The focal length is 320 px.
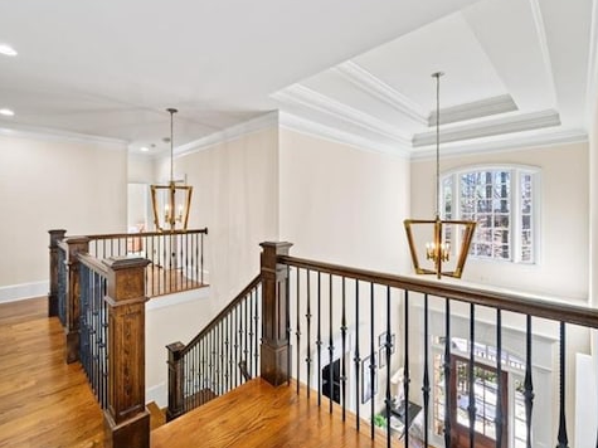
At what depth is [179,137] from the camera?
18.6ft

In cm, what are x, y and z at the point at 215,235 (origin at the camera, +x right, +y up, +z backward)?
(-144, -19, -528)

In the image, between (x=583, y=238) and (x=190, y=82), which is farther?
(x=583, y=238)

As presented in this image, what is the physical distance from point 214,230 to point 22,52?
3.45 m

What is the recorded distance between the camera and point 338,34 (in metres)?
2.41

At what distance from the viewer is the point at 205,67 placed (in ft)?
9.32

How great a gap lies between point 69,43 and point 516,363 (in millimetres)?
7788

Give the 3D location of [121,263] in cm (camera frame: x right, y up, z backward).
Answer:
(-99, -22, -167)

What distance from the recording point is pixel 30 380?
2.47m

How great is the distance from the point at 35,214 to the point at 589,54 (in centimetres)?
694

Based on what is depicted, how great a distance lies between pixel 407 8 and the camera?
7.07 feet

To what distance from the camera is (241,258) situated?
477 centimetres

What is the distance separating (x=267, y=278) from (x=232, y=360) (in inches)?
83.4

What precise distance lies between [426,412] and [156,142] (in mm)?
6153

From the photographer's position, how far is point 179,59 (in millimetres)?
2667

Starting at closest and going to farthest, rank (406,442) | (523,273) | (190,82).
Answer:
(406,442) < (190,82) < (523,273)

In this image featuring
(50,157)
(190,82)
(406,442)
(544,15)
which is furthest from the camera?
(50,157)

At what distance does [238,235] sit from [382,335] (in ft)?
10.7

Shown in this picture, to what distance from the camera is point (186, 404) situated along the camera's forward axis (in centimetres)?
416

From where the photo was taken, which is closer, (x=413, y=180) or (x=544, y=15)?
(x=544, y=15)

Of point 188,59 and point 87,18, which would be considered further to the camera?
point 188,59

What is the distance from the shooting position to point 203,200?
5616 millimetres

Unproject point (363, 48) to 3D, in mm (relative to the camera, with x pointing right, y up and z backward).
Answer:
(500, 1436, -2638)
